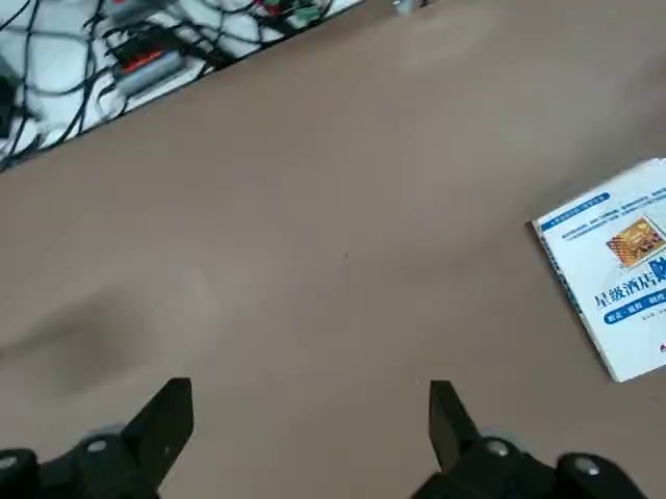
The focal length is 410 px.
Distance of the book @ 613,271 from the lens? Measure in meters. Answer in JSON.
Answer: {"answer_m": 0.50}
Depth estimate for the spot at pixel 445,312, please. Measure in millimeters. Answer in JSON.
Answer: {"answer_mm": 538}
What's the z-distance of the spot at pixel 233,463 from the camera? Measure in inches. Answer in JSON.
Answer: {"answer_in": 22}
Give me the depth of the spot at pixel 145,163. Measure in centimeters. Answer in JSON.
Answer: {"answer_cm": 55}
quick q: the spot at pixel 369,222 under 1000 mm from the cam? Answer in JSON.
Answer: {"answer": true}
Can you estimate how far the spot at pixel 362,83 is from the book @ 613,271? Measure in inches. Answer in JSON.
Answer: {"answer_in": 16}
